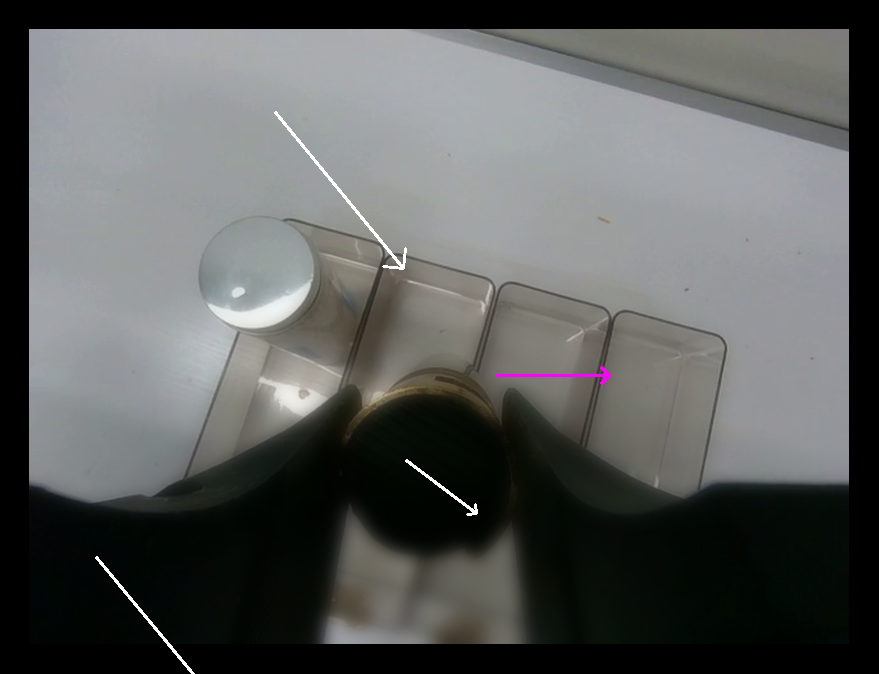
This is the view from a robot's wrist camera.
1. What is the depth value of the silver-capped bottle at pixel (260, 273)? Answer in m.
0.241 metres
